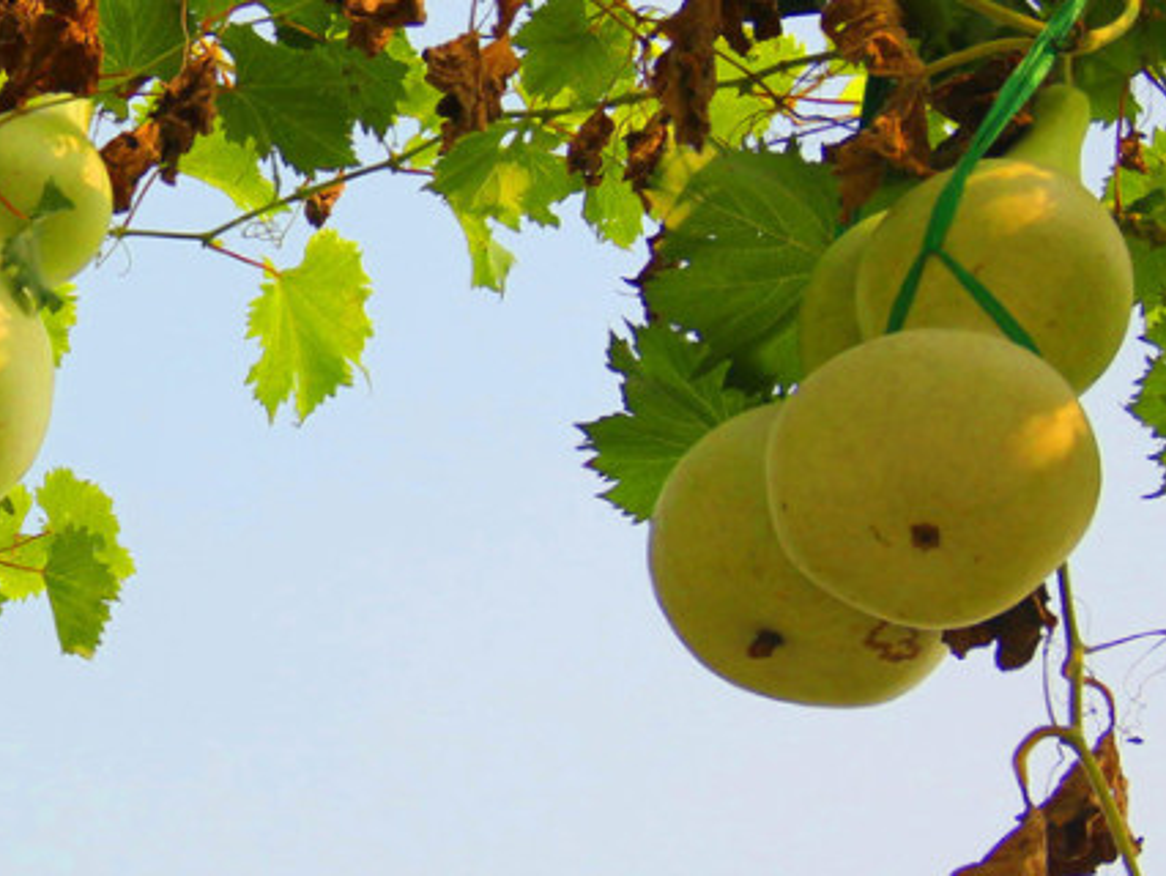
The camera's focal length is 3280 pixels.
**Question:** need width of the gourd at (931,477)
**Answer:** 0.14 meters, roughly.

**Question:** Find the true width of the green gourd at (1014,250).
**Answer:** I'd put it at 0.12 meters.

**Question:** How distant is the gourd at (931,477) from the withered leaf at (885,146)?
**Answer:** Best guess: 0.29 meters.

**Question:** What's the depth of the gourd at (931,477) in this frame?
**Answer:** Looks like 1.33 meters.

